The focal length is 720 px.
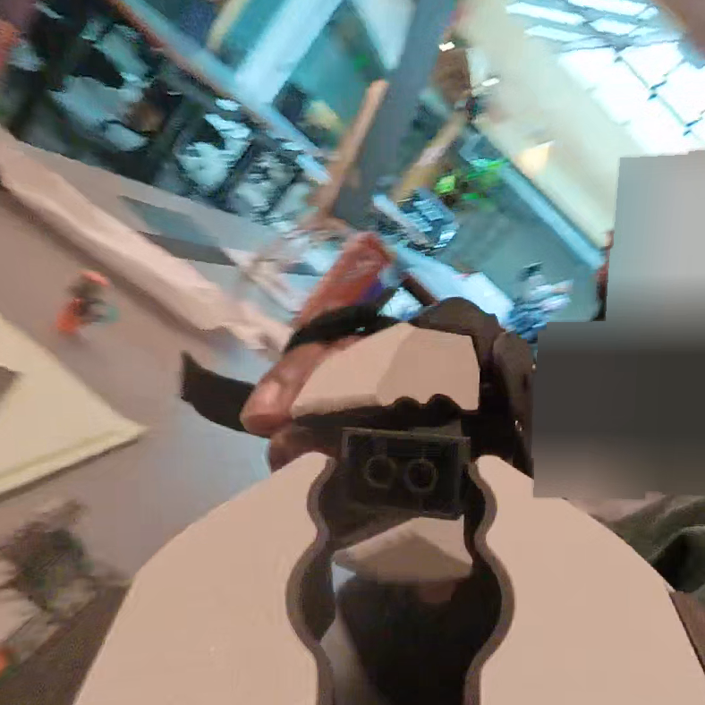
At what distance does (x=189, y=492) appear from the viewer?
45.3 cm

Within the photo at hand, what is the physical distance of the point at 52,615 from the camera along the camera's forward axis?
28.3 cm

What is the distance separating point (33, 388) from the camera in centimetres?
43.1

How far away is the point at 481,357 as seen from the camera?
25.6 centimetres

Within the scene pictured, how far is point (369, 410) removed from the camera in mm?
187

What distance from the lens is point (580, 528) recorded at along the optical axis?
10.1 cm
